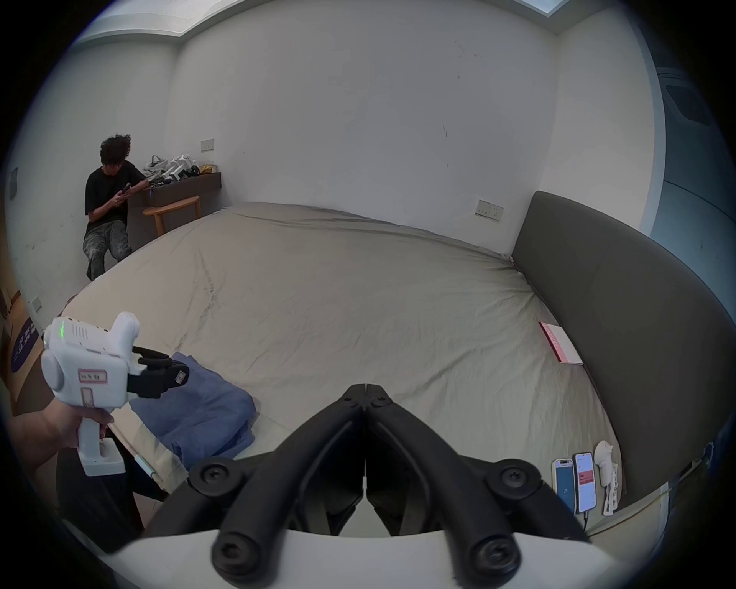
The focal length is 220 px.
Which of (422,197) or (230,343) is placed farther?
(422,197)

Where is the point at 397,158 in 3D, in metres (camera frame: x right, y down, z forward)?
(0.176, -0.811, 1.125)

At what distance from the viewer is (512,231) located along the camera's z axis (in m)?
1.192

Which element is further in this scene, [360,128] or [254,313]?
[360,128]

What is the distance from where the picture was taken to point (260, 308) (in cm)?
53.3

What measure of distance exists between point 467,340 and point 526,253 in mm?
906

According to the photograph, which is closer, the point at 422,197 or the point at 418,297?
the point at 418,297

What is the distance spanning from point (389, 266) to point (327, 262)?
0.781 ft

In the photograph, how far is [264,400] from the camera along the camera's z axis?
1.113 feet

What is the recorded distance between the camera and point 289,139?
3.743 feet

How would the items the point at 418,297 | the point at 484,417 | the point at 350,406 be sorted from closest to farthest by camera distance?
1. the point at 350,406
2. the point at 484,417
3. the point at 418,297

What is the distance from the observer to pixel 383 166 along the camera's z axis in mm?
1168

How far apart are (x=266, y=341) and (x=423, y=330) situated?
0.394 meters

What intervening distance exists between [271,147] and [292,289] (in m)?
1.230

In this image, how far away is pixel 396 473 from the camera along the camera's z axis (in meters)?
0.062

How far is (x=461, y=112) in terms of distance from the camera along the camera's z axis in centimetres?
88.7

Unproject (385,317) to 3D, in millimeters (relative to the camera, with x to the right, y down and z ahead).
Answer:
(47, 62, 586)

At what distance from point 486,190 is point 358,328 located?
1.188 m

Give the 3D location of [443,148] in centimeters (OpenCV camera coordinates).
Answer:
(44.2, -85.7, 103.5)

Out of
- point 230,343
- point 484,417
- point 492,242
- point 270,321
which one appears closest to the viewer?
point 484,417

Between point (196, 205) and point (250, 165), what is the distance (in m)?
0.496

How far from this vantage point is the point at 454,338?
0.554m

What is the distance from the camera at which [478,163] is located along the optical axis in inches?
40.71
